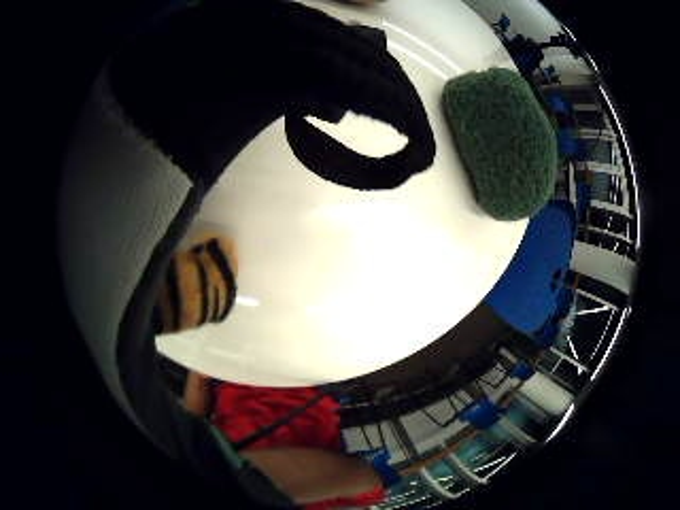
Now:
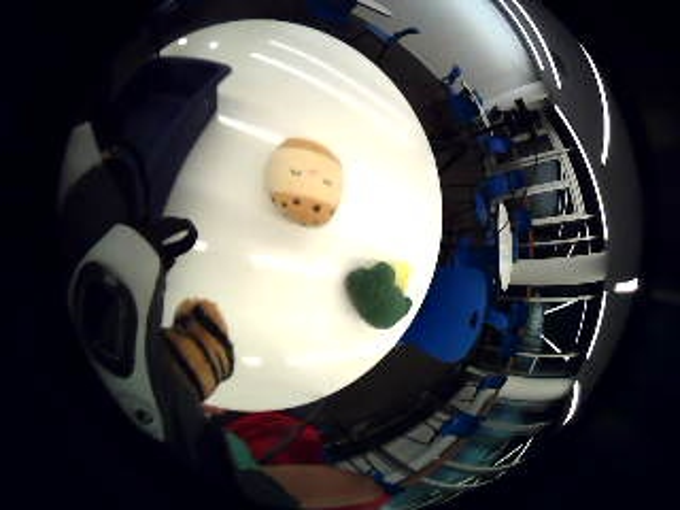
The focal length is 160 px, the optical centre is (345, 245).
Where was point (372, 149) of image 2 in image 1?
out of view
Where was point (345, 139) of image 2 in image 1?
out of view
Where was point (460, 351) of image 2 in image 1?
[536, 319]
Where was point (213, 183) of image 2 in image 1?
out of view
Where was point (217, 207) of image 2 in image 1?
out of view
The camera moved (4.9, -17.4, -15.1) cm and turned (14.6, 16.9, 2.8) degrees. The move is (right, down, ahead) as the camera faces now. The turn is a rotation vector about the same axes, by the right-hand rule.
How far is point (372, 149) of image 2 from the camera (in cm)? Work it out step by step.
In image 1: out of view, so can't triangulate
Estimated depth ≈ 34.2 cm
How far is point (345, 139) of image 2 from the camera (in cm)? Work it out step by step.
In image 1: out of view, so can't triangulate
Estimated depth ≈ 30.2 cm
